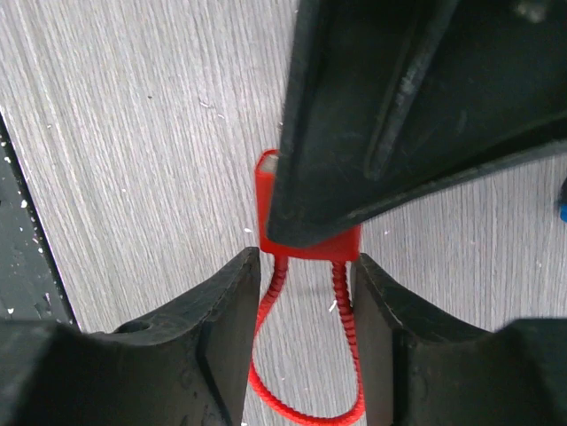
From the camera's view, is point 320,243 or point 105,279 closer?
point 320,243

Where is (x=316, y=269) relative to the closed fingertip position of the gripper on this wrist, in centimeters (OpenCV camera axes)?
(1.4, 1.9, 9.9)

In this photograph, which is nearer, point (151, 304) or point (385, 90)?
point (385, 90)

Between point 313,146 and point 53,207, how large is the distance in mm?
214

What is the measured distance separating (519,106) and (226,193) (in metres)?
0.180

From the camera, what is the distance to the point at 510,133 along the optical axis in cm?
8.0

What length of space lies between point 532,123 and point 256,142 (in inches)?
6.42

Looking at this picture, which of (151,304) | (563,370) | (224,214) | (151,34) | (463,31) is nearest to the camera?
(563,370)

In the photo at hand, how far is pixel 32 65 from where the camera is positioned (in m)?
0.219

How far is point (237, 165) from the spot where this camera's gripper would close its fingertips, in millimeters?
99

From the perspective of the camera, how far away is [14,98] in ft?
0.742

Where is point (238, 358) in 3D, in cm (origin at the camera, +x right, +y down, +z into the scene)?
(-1.2, 3.9, 10.3)

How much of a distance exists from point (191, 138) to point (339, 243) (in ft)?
0.461

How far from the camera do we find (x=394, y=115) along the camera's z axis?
0.081 meters

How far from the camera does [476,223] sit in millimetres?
230

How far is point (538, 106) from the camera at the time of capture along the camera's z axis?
0.076 meters

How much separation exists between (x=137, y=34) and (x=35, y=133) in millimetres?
85

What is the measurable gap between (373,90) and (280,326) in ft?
0.692

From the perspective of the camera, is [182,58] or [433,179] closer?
[433,179]

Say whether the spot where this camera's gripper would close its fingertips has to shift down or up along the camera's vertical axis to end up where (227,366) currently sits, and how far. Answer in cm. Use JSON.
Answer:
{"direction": "down", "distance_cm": 1.8}

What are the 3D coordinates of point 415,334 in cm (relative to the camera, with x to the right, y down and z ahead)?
(2.4, 2.2, 6.8)

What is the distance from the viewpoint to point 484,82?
0.244 ft

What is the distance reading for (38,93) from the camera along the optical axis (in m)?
0.224

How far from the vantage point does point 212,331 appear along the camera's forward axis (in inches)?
3.02

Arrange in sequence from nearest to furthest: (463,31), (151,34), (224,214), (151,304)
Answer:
1. (463,31)
2. (151,34)
3. (224,214)
4. (151,304)

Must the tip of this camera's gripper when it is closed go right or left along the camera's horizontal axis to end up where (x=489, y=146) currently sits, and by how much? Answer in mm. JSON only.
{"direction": "right", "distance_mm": 38}

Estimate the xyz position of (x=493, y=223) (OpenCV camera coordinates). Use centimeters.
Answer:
(13.1, 0.6, 23.0)
